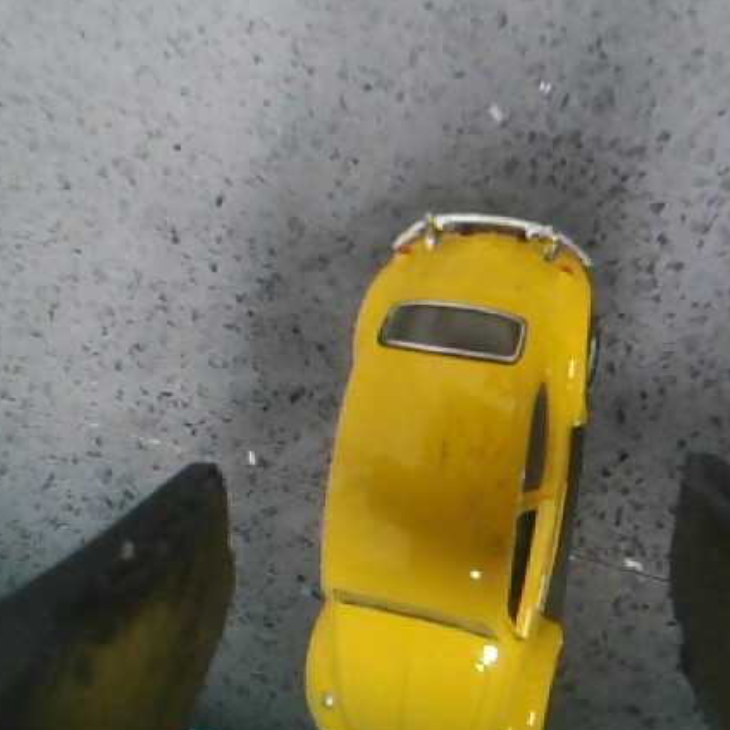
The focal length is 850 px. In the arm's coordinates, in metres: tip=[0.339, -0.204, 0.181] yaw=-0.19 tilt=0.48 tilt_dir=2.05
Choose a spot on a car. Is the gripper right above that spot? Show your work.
Car: at (455, 457)
Spot straight below the gripper: (472, 533)
Error right in the image ≈ -0.004 m
Error up in the image ≈ 0.011 m
Image right, in the arm's axes = (cos(yaw), sin(yaw)) = (cos(-0.19), sin(-0.19)) = (0.982, -0.189)
Image up, in the arm's axes = (-sin(yaw), cos(yaw)) = (0.189, 0.982)
Move = error right × image right + error up × image up = -0.004 × (0.982, -0.189) + 0.011 × (0.189, 0.982) = (-0.002, 0.012) m
Target = tip + move = (0.339, -0.204) + (-0.002, 0.012) = (0.337, -0.192) m
Length of the move = √((-0.002)² + 0.012²) = 0.012 m
Lined up (within 0.02 m)? 0.012 < 0.02, so yes
